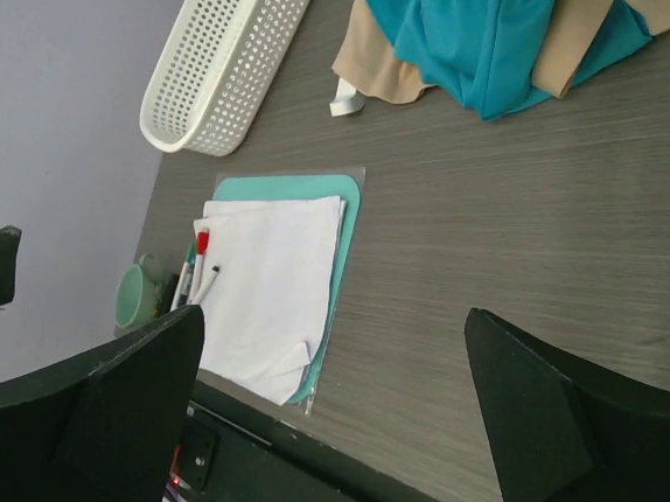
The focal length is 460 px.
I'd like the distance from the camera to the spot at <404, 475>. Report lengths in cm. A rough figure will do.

37 cm

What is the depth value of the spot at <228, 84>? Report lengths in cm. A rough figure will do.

60 cm

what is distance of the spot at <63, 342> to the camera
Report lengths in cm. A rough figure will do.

78 cm

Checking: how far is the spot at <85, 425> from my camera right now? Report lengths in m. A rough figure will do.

0.08 m

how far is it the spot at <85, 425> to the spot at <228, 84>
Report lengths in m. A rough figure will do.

0.58 m

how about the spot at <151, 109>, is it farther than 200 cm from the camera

No

